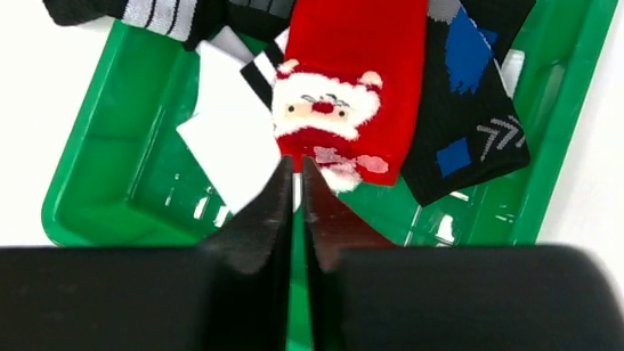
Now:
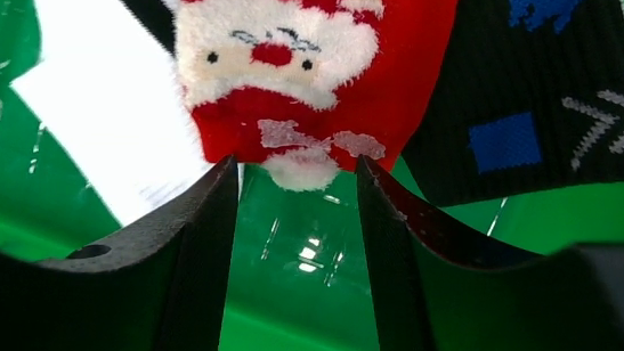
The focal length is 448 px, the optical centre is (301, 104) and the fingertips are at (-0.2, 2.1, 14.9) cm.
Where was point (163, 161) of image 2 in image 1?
[258, 173]
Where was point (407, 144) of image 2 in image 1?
[403, 163]
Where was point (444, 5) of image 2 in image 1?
[414, 81]
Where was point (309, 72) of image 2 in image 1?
[343, 118]
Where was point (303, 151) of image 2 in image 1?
[340, 165]
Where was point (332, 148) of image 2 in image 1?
[356, 165]
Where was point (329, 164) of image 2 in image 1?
[355, 175]
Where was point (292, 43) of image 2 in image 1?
[334, 102]
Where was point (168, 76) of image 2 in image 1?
[267, 122]
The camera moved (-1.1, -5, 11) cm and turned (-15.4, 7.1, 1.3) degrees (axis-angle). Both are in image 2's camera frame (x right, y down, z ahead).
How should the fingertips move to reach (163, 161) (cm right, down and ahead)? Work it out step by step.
Same point in image 1: (258, 173)
Lens distortion: small
With the camera's turn undone = (258, 173) rotated by (15.4, -7.1, -1.3) degrees = (201, 53)
Parallax in y = 53 - 161 = -108 px
Pixels from centre = 53 - 104 = -51 px
Depth = (focal length · move down - pixels from centre · move ahead) / parallax = (448 · (-5) - (-51) · 11) / (-108) = (-2240 - (-561)) / (-108) = -1679 / (-108) = 15.5 cm
Right of the camera = (x - centre x) · depth / focal length = (163 - 301) · 15.5 / 448 = -4.8 cm
Down from the camera = (y - centre y) · depth / focal length = (161 - 104) · 15.5 / 448 = 2.0 cm
Offset = (right, down, depth) - fingertips = (-4.8, 2.0, 15.5) - (-0.2, 2.1, 14.9) = (-4.6, -0.1, 0.6) cm
Between the fingers? maybe
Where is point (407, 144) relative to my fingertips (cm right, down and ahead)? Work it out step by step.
Same point in image 1: (403, 163)
Lens distortion: small
With the camera's turn undone = (403, 163) rotated by (15.4, -7.1, -1.3) degrees = (346, 40)
Parallax in y = 40 - 144 = -104 px
Pixels from centre = 40 - 104 = -64 px
Depth = (focal length · move down - pixels from centre · move ahead) / parallax = (448 · (-5) - (-64) · 11) / (-104) = (-2240 - (-704)) / (-104) = -1536 / (-104) = 14.8 cm
Right of the camera = (x - centre x) · depth / focal length = (407 - 301) · 14.8 / 448 = 3.5 cm
Down from the camera = (y - centre y) · depth / focal length = (144 - 104) · 14.8 / 448 = 1.3 cm
Offset = (right, down, depth) - fingertips = (3.5, 1.3, 14.8) - (-0.2, 2.1, 14.9) = (3.7, -0.8, -0.1) cm
Between the fingers? maybe
